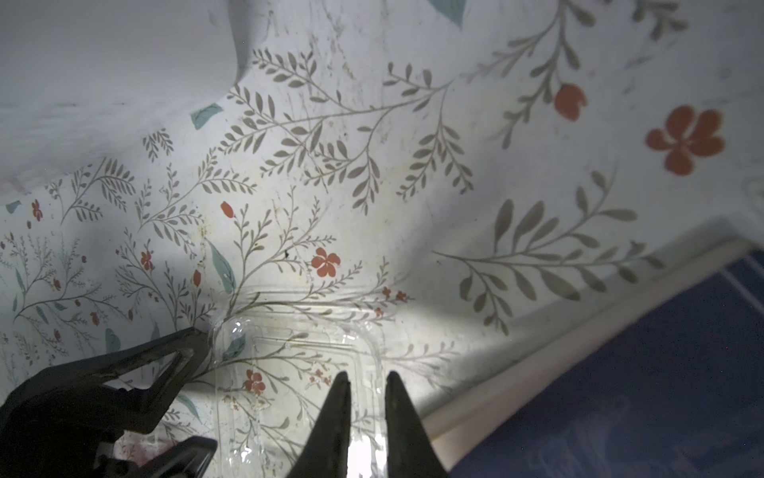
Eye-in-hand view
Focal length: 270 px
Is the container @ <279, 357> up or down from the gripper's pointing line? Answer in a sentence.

In the end effector's frame, the vertical direction toward the container @ <279, 357> is down.

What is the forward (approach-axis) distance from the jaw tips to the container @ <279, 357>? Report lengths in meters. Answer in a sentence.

In the pointing direction, the distance still to close between the jaws and the container @ <279, 357> is 0.043 meters.

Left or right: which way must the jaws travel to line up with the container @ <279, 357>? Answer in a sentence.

To center on the container @ <279, 357>, the arm must translate left.

